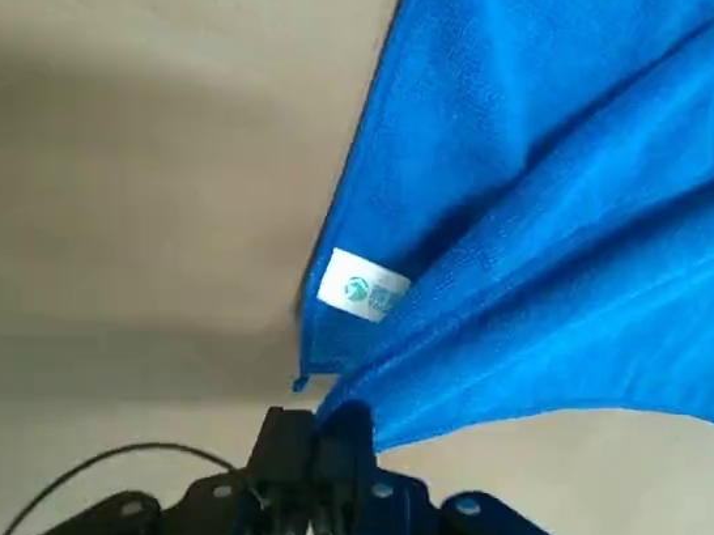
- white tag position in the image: 364,289
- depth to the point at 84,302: 169 mm.
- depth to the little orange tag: Can't see any little orange tag.
